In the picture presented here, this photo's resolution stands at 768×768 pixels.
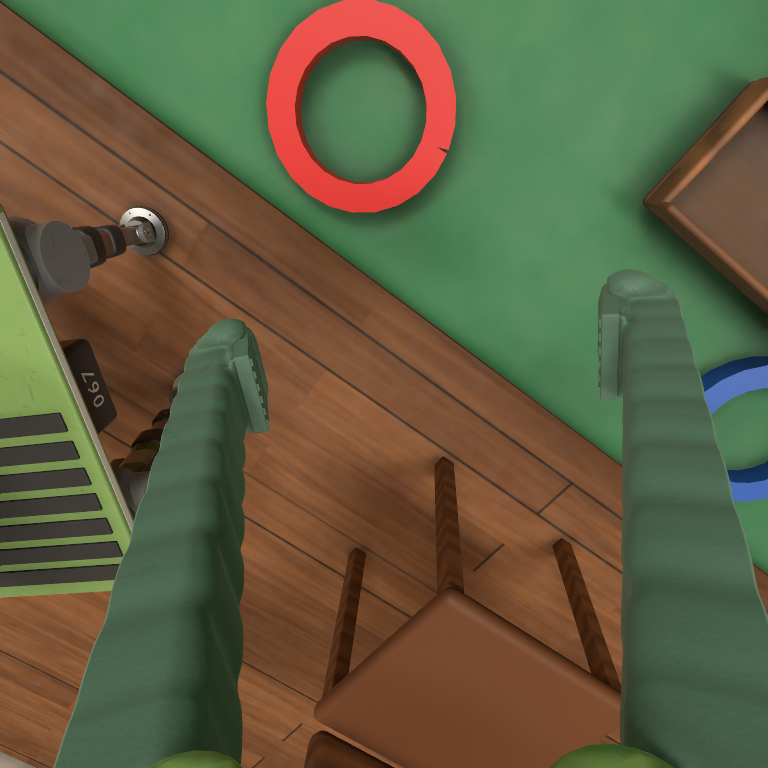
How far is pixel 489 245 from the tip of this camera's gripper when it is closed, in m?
0.14

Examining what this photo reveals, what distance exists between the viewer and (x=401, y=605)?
148.8 cm

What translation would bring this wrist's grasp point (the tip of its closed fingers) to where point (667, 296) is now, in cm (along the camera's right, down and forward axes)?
(8.4, -1.2, -3.9)

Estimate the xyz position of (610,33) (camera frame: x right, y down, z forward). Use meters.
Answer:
(0.122, -0.188, 0.289)

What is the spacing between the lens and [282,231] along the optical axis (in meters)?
1.09

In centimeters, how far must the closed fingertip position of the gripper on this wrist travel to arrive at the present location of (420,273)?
12.9

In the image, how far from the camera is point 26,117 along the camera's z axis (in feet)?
3.39

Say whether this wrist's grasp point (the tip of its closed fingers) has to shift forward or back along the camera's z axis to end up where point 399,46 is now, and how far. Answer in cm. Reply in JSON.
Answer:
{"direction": "forward", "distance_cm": 5.3}

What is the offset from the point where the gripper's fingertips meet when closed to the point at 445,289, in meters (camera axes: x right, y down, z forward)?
(0.023, -0.043, 0.121)

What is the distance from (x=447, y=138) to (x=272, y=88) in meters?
0.10

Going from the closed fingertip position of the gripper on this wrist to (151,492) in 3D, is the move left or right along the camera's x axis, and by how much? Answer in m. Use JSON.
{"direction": "left", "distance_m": 0.071}

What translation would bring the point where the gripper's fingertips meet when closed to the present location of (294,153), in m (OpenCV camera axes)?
(-0.069, -0.114, 0.078)

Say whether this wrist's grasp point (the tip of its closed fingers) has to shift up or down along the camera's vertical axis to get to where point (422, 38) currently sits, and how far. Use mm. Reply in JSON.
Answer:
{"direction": "up", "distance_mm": 162}

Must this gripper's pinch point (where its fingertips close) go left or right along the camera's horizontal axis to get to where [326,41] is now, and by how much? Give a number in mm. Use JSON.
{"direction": "left", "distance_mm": 48}

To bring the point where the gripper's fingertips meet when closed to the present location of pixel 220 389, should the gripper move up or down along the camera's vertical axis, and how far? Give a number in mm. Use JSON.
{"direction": "down", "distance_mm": 21}

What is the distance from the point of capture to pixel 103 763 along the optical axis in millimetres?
66

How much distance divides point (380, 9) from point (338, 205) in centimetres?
10.0

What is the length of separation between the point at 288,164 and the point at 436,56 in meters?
0.10

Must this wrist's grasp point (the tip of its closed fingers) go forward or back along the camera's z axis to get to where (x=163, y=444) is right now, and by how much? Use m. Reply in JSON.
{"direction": "back", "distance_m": 0.086}

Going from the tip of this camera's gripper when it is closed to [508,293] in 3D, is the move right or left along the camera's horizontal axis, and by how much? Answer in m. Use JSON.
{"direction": "right", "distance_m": 0.064}
